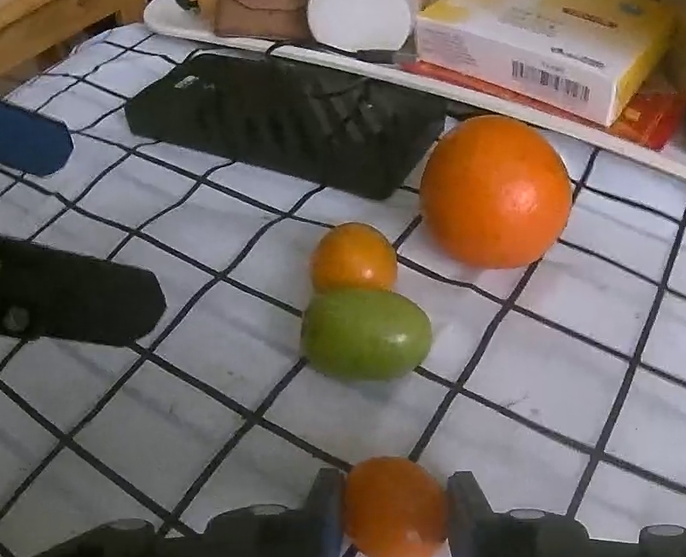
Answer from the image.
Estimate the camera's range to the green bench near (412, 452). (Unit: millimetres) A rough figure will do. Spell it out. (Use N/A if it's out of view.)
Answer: N/A
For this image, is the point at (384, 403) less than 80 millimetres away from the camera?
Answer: nope
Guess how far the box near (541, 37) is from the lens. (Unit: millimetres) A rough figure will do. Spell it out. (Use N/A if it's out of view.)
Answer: two hundred eighty-three millimetres
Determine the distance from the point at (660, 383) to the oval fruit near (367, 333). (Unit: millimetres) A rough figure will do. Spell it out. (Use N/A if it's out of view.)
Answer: ninety-six millimetres
